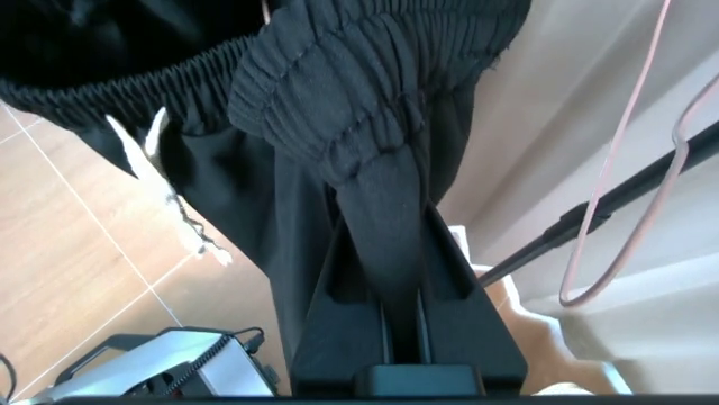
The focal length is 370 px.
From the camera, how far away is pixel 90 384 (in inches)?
29.40

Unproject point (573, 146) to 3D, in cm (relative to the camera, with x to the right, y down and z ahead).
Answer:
(37.9, -9.6, 62.4)

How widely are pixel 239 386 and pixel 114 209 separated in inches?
29.18

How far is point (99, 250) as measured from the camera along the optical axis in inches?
43.00

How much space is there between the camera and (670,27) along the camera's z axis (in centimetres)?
41.8

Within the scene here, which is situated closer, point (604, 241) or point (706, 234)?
point (706, 234)

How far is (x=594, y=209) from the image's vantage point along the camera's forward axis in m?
0.37

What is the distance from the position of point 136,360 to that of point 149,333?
0.854 ft

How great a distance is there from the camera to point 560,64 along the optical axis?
1.787 ft

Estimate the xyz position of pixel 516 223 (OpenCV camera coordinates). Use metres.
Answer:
(0.387, 0.051, 0.870)

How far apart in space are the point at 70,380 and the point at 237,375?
353mm

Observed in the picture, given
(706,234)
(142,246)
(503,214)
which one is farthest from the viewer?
(142,246)

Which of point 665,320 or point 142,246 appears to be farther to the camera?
point 142,246

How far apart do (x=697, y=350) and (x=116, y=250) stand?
148.4 cm

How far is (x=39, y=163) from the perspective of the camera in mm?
1186

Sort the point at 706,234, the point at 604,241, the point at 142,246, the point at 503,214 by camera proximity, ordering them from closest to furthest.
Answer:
the point at 706,234, the point at 604,241, the point at 503,214, the point at 142,246

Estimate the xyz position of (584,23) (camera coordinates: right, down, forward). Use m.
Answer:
(0.308, -0.241, 0.480)

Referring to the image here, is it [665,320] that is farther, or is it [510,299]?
[510,299]

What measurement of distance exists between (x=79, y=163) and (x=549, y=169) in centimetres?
139.9

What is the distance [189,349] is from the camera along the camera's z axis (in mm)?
795

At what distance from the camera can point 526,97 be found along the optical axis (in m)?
0.63

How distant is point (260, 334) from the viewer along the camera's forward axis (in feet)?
2.84

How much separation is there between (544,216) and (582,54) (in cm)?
36.9
